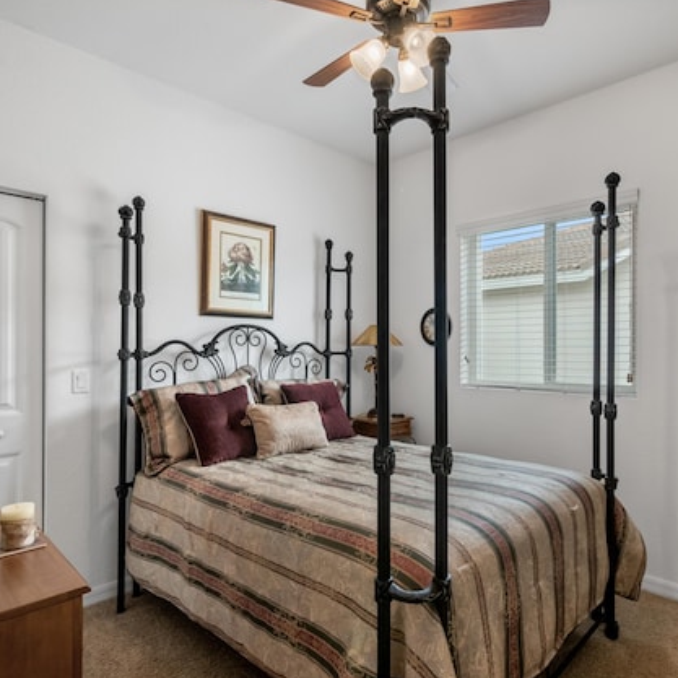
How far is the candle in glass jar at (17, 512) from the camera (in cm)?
147.0
